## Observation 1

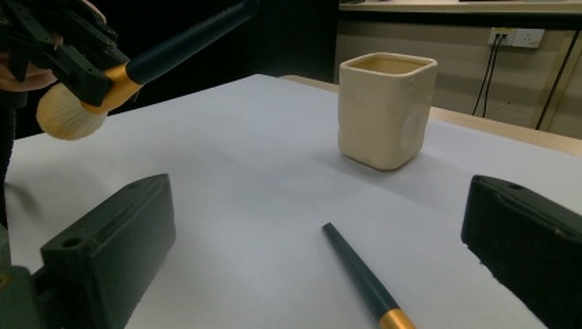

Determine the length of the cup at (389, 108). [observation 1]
5.3 in
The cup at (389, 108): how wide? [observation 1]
3.8 in
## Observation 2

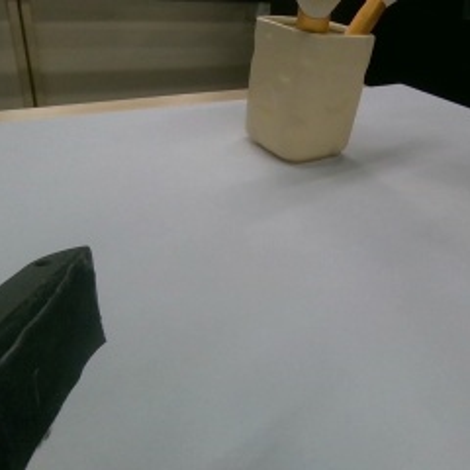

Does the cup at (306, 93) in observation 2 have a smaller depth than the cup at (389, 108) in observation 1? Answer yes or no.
No
